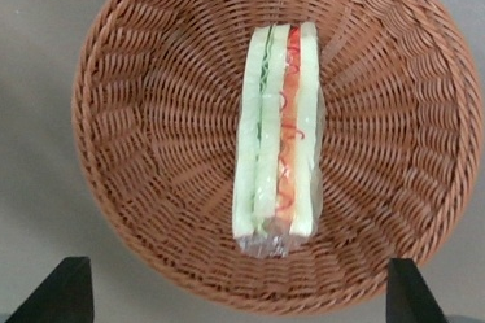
Compared with the jaws, the round reddish-brown wicker basket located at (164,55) is off to the left.
The up/down move of the end effector in its own frame that lines it up with the round reddish-brown wicker basket is 2 inches up.
In the gripper's forward direction, the gap from the tips to the round reddish-brown wicker basket measures 10 inches.
